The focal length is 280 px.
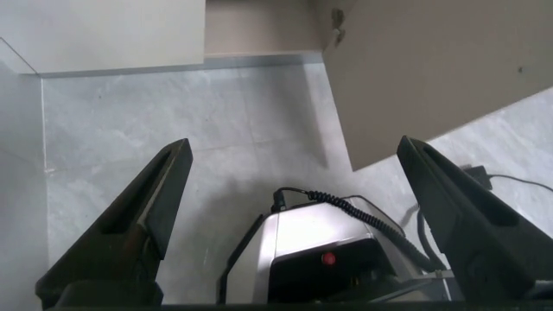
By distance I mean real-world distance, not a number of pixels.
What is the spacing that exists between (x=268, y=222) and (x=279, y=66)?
61.6 centimetres

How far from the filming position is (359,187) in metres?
0.97

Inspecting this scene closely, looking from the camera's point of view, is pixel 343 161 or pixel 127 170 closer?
pixel 127 170

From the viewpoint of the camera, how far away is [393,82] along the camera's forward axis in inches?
26.57

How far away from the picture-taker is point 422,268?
0.65m

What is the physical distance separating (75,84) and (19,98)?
0.16 metres

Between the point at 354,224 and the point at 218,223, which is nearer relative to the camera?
the point at 354,224

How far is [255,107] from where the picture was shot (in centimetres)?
94.2

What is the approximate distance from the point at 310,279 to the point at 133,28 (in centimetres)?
66.2

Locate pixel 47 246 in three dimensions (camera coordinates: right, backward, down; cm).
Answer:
(-55.9, -69.7, 21.7)

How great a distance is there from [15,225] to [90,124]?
311 millimetres

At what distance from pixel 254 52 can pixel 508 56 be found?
1.942 ft

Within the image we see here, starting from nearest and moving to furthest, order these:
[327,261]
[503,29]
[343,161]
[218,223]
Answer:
[503,29]
[327,261]
[218,223]
[343,161]

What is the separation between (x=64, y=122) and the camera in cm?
77.7

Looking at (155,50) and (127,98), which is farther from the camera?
(127,98)

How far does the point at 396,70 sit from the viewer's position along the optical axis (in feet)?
2.17

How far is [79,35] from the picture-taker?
1.985 feet

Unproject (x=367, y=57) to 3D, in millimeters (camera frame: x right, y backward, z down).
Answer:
(246, -738, -266)

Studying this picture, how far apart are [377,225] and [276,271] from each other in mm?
259

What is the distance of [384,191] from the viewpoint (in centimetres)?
99.1

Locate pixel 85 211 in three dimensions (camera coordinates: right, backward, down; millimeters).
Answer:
(-491, -738, 137)

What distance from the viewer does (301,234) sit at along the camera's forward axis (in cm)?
60.5

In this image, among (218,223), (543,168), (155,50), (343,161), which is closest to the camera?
(155,50)
